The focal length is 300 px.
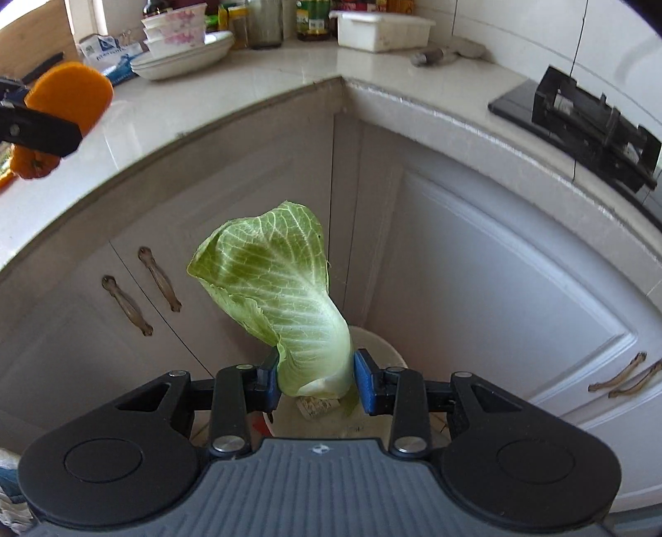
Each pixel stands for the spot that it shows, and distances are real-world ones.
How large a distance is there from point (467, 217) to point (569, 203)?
170 millimetres

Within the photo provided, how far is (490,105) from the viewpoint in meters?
0.276

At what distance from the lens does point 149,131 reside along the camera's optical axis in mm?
242

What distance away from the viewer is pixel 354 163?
19.11 inches

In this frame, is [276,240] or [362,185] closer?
[276,240]

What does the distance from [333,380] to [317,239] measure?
85 mm

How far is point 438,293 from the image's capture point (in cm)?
53.1

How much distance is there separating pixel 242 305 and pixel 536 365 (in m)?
0.523

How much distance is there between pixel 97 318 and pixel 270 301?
313mm

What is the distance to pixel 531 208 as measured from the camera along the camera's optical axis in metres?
0.302

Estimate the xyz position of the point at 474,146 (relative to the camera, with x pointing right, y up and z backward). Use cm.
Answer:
(16.4, 14.6, -27.4)

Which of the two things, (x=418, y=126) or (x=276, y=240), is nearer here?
(x=276, y=240)

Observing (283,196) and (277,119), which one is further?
(283,196)

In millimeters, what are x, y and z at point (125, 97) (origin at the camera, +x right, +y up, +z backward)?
(-299, 287, -340)

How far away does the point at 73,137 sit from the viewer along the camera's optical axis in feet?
0.315

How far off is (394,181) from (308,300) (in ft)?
1.169

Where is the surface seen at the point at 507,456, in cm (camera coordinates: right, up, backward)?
(3.8, -3.5, -4.7)

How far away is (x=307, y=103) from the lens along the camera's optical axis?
31.6 centimetres

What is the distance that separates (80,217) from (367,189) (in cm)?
43.1

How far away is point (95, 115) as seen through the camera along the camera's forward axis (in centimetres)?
10.4

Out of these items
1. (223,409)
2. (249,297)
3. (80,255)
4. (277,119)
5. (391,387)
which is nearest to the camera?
(223,409)

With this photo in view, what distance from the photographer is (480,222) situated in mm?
377

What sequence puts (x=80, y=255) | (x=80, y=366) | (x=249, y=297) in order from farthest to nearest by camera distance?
(x=80, y=366) → (x=80, y=255) → (x=249, y=297)
